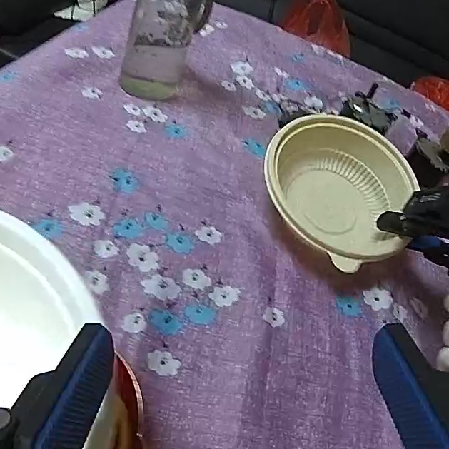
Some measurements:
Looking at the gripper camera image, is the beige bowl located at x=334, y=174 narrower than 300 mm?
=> yep
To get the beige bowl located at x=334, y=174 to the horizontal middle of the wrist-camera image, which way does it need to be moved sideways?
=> left
